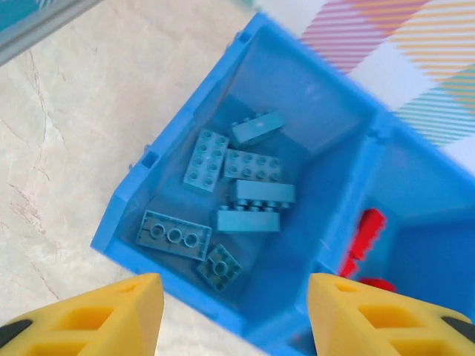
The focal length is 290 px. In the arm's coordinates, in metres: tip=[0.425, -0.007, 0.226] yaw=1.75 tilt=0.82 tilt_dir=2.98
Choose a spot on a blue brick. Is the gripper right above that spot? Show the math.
Blue brick: pixel (167, 233)
Going straight down, the gripper lands at: (170, 279)
Offset right in the image: about 0.000 m
Offset up in the image: about 0.040 m
Image right, in the arm's axes = (cos(yaw), sin(yaw)) = (cos(1.75), sin(1.75)) = (-0.178, 0.984)
Image up, in the arm's axes = (-sin(yaw), cos(yaw)) = (-0.984, -0.178)
Move = offset right * image right + offset up * image up = 0.000 * (-0.178, 0.984) + 0.040 * (-0.984, -0.178) = (-0.039, -0.007) m
New position = tip + move = (0.425, -0.007) + (-0.039, -0.007) = (0.386, -0.014) m
Distance to move = sqrt((-0.039)^2 + (-0.007)^2) = 0.040 m
Lined up (within 0.02 m)? 0.040 >= 0.02, so no
